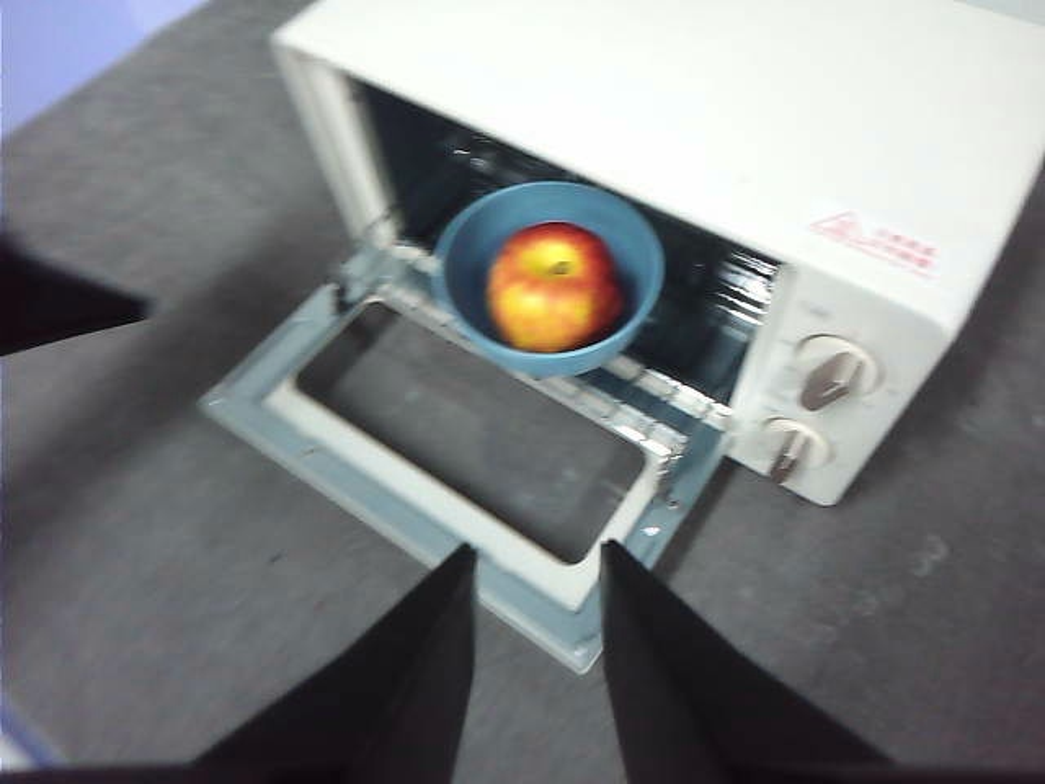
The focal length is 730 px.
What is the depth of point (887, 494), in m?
0.456
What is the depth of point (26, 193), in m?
0.633
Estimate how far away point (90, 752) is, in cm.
40.0
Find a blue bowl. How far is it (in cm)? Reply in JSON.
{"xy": [469, 244], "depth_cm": 41.6}
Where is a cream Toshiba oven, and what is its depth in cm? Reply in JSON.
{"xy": [828, 162], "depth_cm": 32.0}
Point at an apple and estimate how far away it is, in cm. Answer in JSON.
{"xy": [552, 286], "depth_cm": 37.1}
